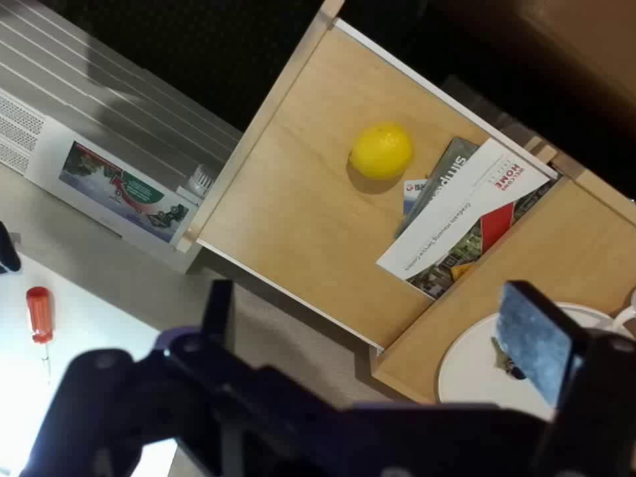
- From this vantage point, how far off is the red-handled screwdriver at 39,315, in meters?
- About 0.630 m.
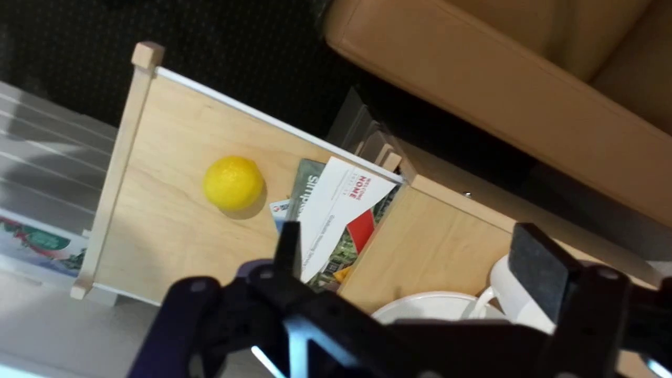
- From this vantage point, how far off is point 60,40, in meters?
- About 1.117 m.
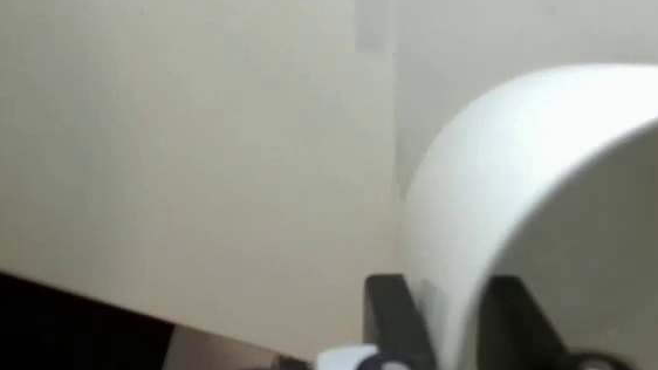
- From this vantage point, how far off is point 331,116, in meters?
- About 0.218 m.
